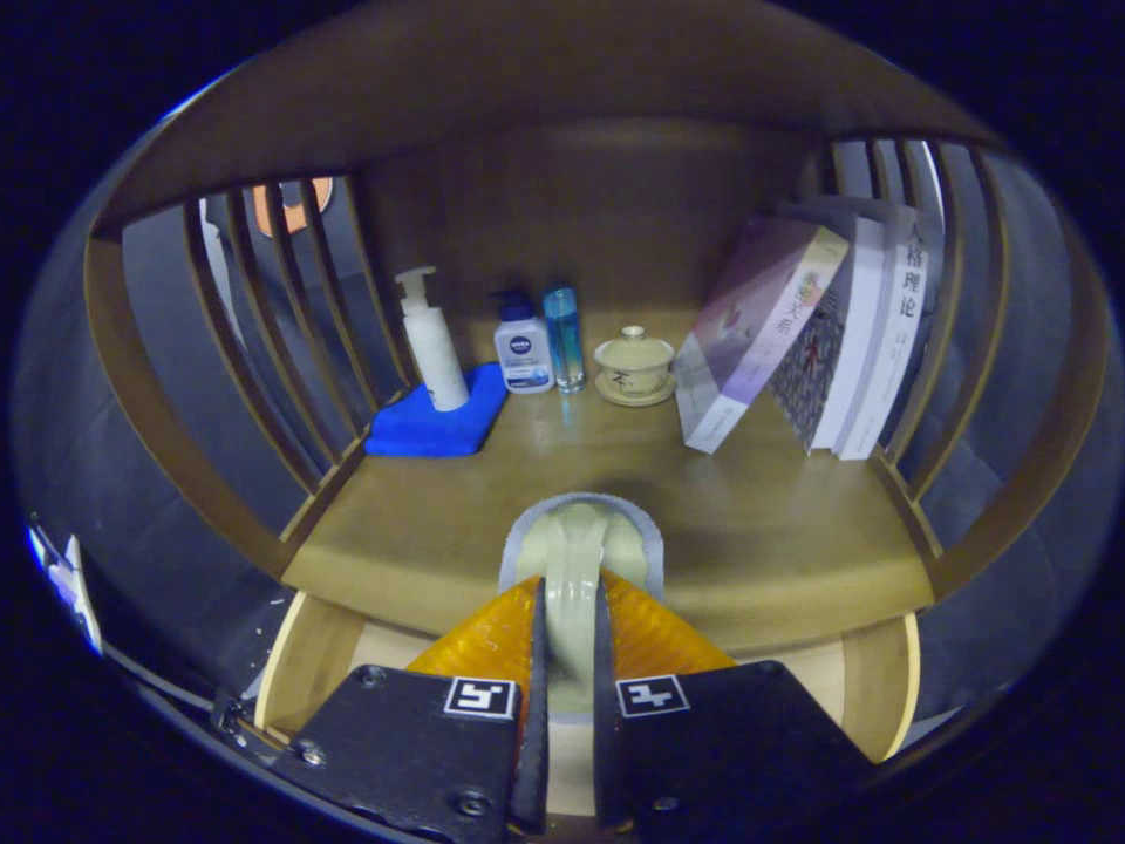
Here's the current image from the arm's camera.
Set the gripper width for the lidded cup near (635, 363): how wide is it, in metres? 0.072
The pump bottle near (429, 346) — depth, in metres? 0.368
Which one is more distant from the lens: the blue tray near (429, 431) or the wooden countertop near (781, 528)? blue tray
So how far away from us is the open drawer near (318, 657) in this picture, in metres? 0.218
Say the depth of the small white bottle near (523, 352). (Unit: metres) 0.406
